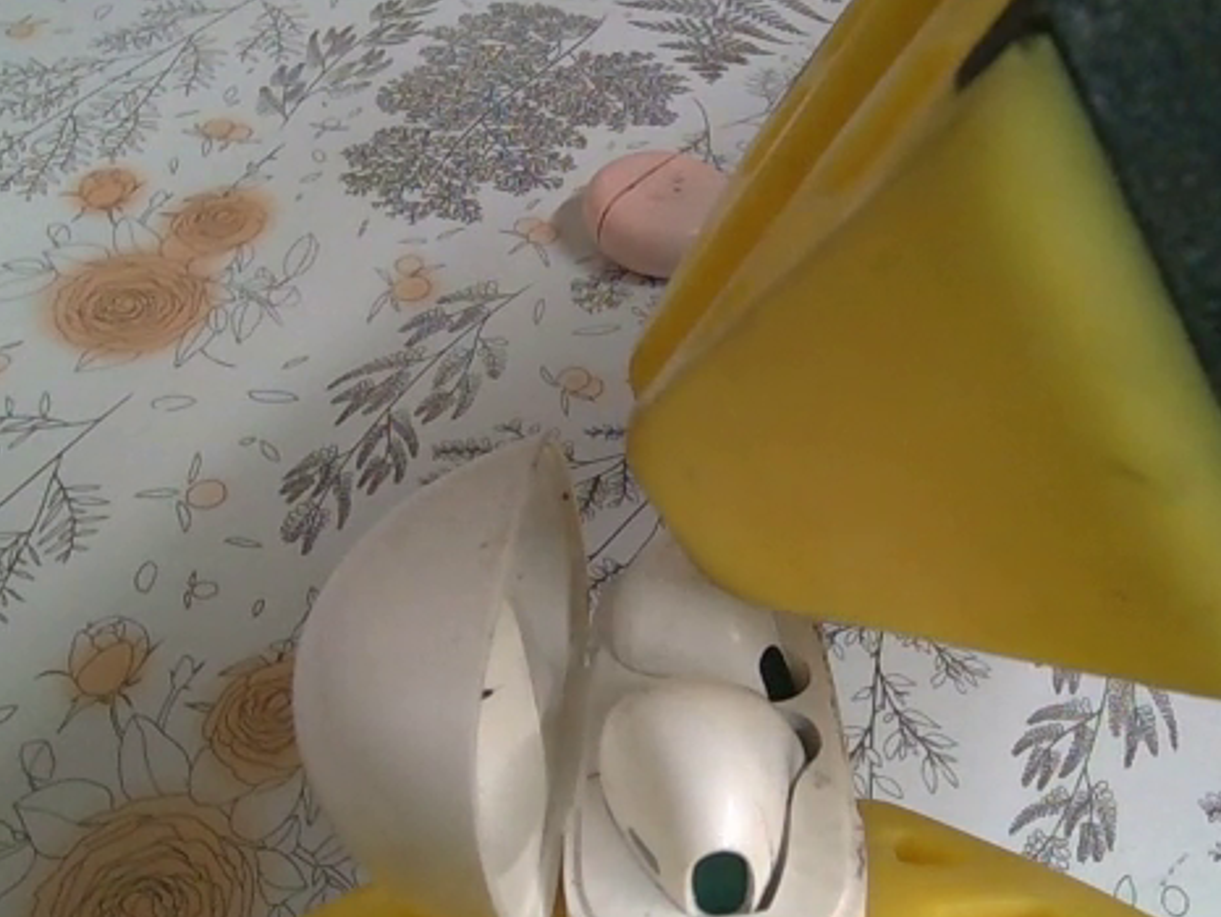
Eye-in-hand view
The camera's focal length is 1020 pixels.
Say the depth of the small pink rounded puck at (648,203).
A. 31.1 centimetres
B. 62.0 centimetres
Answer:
A.
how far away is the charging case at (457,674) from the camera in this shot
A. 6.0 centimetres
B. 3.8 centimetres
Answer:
A.
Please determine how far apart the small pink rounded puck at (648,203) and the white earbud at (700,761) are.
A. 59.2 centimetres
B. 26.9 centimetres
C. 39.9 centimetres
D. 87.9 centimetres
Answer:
B.
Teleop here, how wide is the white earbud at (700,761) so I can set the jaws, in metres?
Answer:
0.012 metres
